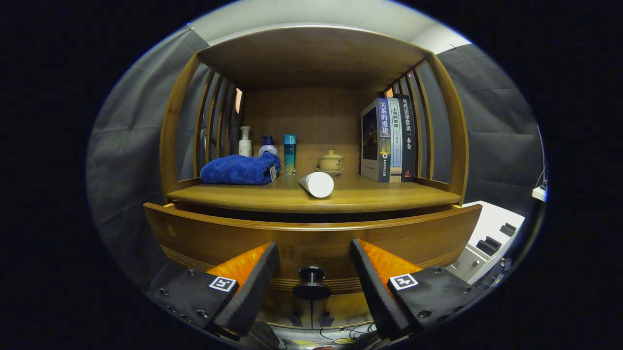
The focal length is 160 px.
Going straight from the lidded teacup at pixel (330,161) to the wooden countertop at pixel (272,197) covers 29.0 centimetres.
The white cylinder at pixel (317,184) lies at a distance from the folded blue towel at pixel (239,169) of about 21.5 centimetres.
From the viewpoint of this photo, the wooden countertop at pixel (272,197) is 25.1 centimetres away.
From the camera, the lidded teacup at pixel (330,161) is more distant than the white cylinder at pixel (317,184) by 25.6 centimetres.
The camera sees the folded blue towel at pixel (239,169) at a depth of 34.7 centimetres.
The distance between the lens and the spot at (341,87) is 52.9 centimetres.
